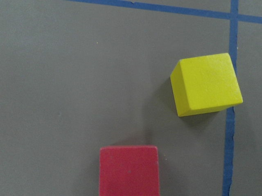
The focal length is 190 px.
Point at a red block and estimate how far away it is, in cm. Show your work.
Pixel: (128, 169)
Endpoints: (99, 170), (158, 170)
Apparent span = 158 - 99 = 59 px
Real span ~ 5.1 cm
Depth = focal length * real span / apparent span = 190 * 5.1 / 59 = 16.4 cm
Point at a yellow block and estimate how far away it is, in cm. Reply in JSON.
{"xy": [206, 83], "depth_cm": 17.8}
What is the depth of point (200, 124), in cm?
21.2
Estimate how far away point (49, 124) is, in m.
0.220
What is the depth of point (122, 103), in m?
0.221
